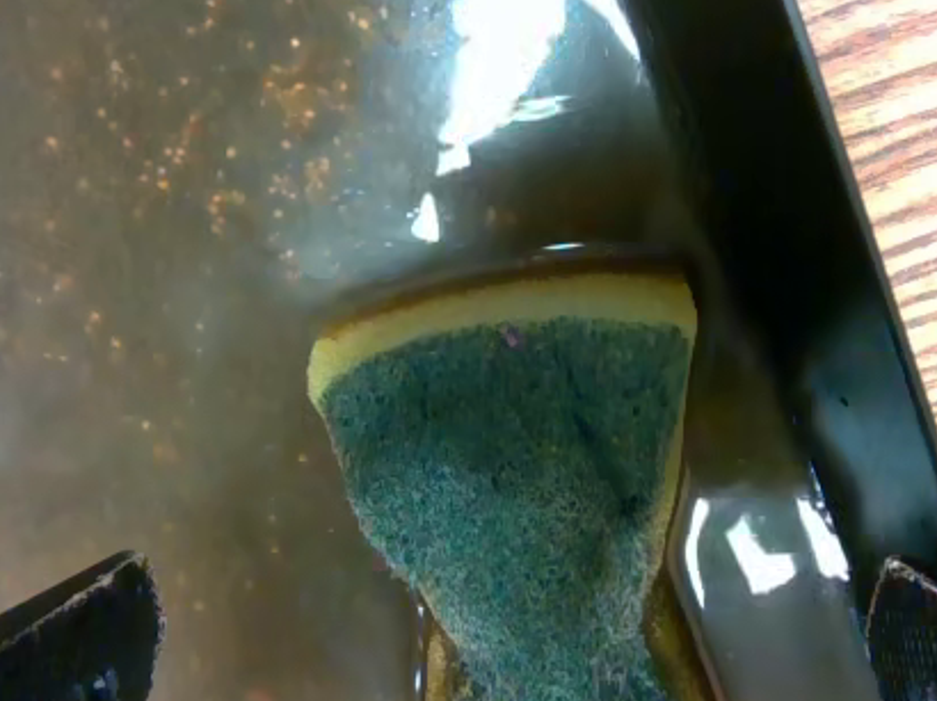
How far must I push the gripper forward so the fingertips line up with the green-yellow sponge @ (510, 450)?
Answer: 7mm
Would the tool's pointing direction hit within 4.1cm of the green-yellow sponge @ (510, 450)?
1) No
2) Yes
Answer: 2
